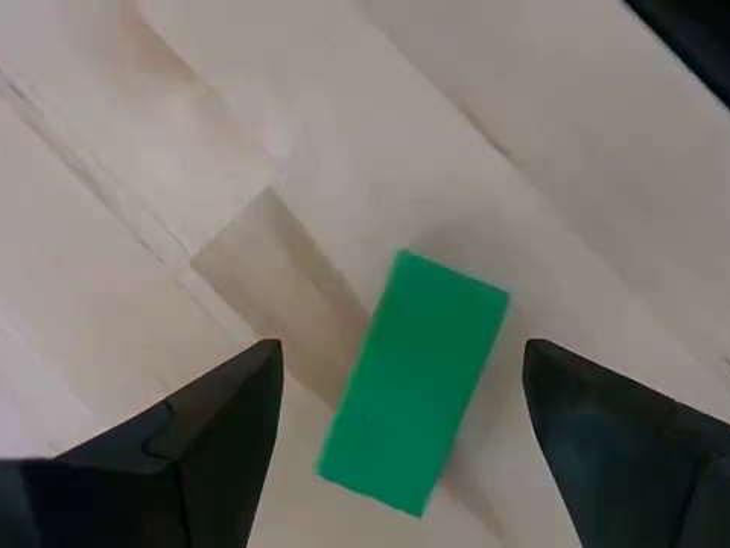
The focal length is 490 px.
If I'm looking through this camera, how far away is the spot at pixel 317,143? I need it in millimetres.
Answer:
138 millimetres
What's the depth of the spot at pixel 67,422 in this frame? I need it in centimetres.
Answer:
14.1 centimetres
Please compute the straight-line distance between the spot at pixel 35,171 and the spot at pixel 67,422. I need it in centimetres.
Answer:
7.3 centimetres
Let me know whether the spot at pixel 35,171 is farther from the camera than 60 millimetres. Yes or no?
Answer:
yes
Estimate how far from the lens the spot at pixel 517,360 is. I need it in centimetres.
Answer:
13.6 centimetres
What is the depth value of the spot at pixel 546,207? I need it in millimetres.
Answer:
135 millimetres
